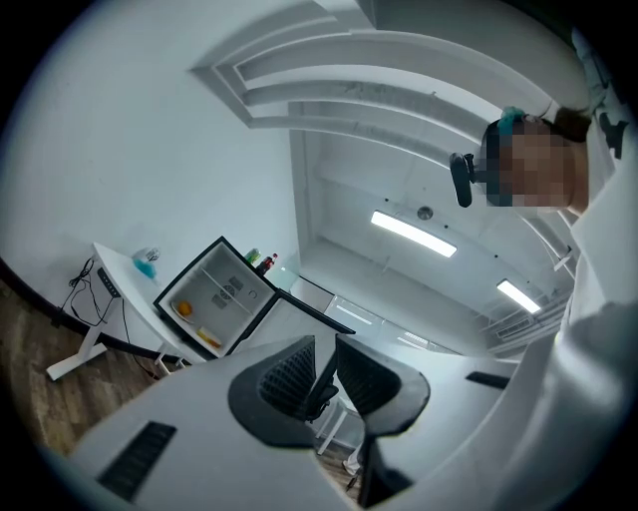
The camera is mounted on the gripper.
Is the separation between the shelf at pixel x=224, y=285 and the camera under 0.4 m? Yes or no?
no
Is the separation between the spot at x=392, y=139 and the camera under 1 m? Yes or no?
yes
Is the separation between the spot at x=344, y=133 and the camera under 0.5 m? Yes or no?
no
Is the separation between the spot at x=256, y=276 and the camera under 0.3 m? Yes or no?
no
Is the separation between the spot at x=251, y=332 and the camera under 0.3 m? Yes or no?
no
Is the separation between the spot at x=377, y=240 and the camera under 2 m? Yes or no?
no
